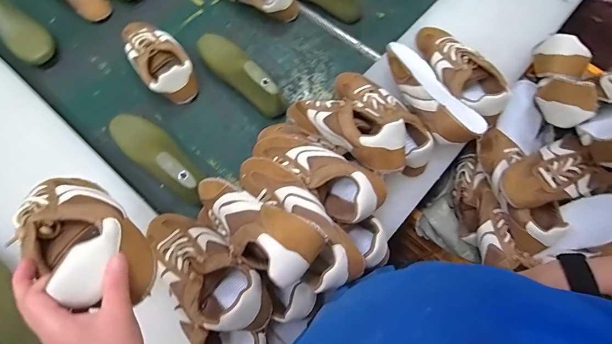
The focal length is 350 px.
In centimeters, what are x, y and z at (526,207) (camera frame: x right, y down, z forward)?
(36.3, 5.9, 57.9)

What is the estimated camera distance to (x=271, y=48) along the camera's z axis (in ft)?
2.589

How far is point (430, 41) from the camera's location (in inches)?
27.54

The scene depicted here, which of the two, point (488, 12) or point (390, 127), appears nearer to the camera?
point (390, 127)

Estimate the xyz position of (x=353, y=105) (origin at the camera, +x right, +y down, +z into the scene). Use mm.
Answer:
(76, -107, 563)

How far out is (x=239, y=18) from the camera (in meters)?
0.822

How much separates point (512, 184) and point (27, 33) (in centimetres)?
101.6

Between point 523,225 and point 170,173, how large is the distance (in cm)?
60.2

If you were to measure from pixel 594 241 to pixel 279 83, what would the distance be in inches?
26.02

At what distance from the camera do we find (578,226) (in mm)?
625

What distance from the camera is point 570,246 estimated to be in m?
0.635

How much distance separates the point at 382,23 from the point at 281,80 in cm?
29.8

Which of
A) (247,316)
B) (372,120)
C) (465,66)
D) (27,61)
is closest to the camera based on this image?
(247,316)

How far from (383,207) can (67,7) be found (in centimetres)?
85.7

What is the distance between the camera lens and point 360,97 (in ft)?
2.102

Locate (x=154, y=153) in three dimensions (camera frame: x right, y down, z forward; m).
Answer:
(-0.272, -0.034, 0.633)

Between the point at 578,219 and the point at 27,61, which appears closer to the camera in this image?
the point at 578,219

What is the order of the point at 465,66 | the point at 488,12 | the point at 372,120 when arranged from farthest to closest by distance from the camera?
the point at 488,12 → the point at 465,66 → the point at 372,120

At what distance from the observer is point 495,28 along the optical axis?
0.846 meters

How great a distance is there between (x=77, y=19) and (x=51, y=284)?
77.3 centimetres

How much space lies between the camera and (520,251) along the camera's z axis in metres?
0.615

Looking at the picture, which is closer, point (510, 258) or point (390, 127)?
point (390, 127)

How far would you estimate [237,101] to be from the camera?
74.6cm
